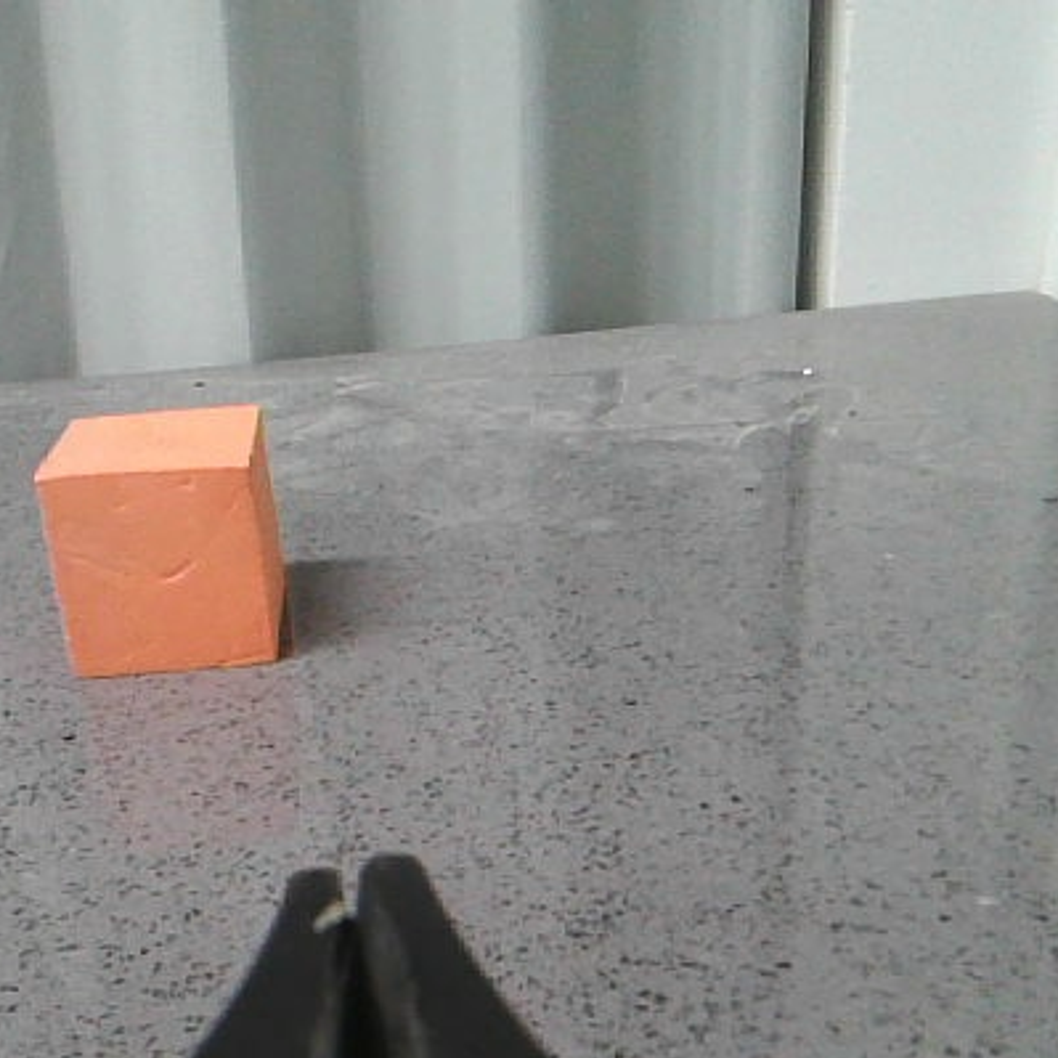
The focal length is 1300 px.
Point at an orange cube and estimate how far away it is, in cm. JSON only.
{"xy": [155, 502], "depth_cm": 35.9}
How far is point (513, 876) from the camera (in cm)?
27.5
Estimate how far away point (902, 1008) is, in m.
0.230
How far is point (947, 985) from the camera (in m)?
0.234
